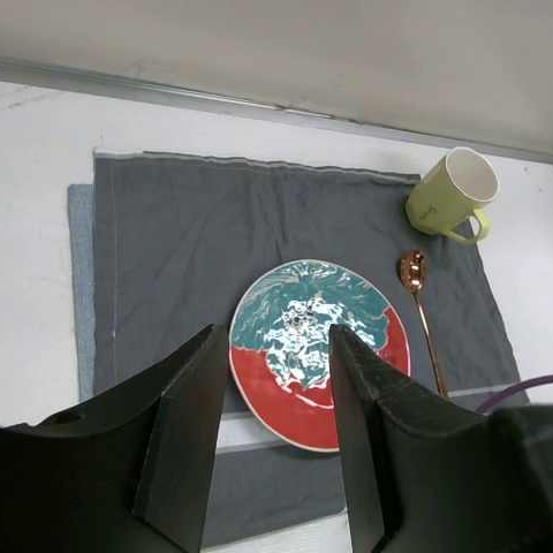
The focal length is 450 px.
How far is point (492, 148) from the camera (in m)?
0.790
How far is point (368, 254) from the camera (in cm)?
59.2
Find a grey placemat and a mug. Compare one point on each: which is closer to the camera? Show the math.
Grey placemat: pixel (189, 229), depth ≈ 51.9 cm
Mug: pixel (460, 184), depth ≈ 59.2 cm
Comparison: 51.9 < 59.2
Closer: grey placemat
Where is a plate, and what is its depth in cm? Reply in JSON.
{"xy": [286, 311], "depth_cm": 51.7}
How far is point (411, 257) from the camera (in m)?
0.607
